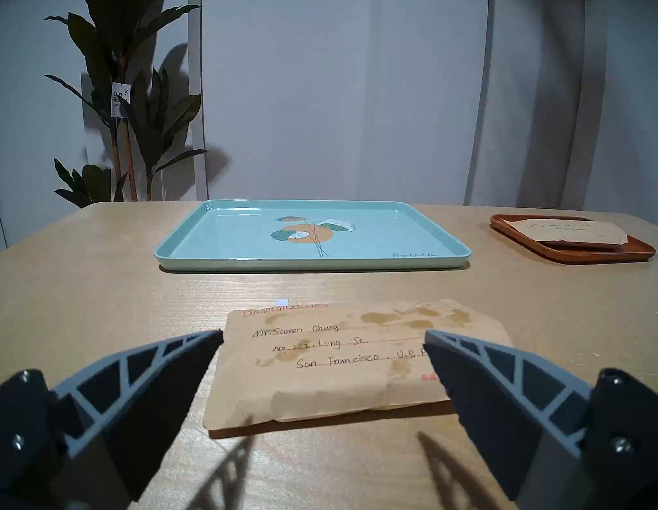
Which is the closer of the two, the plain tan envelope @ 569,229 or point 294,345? point 294,345
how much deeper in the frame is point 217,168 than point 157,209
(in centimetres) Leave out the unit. 104.2
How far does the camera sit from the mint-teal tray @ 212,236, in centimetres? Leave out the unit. 39.0
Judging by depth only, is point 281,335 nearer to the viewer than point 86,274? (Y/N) Y
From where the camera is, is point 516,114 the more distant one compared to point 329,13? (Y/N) Y
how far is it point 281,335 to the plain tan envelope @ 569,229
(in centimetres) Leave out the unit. 44.6
